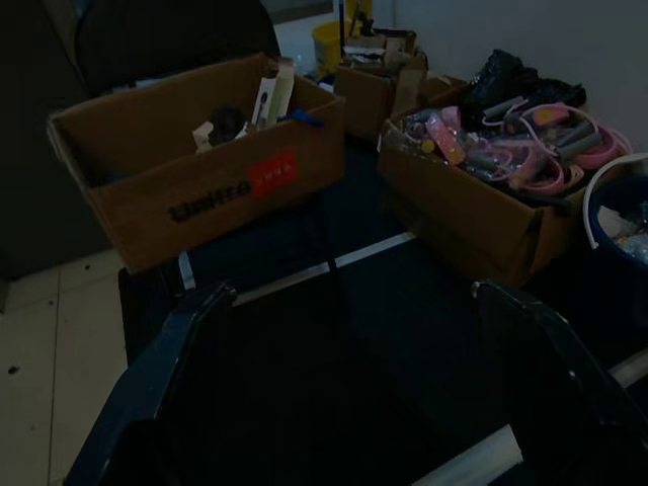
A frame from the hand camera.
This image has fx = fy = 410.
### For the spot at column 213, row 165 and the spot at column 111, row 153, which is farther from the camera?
Probably the spot at column 111, row 153.

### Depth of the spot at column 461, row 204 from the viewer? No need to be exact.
1.03 metres, roughly.

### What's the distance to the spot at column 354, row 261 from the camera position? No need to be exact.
The spot at column 354, row 261 sits about 1.26 metres away.

